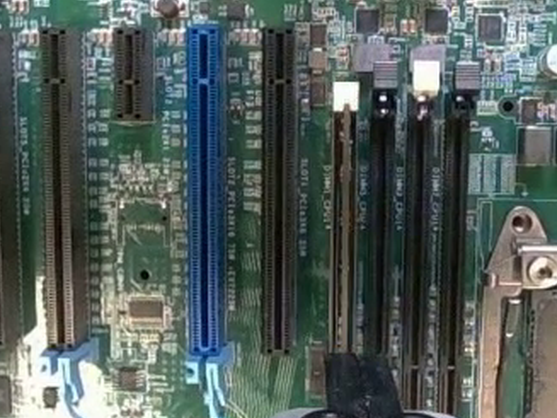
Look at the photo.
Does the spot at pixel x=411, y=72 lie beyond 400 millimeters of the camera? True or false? false
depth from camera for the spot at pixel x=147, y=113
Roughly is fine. 186 millimeters
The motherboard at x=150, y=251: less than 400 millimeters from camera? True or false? true
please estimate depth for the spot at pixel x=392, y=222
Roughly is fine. 186 millimeters
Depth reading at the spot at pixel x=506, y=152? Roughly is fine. 183 millimeters
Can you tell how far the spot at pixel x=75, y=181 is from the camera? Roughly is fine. 190 millimeters
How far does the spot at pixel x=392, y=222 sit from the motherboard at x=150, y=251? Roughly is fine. 69 millimeters
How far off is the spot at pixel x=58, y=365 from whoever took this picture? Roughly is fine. 187 millimeters
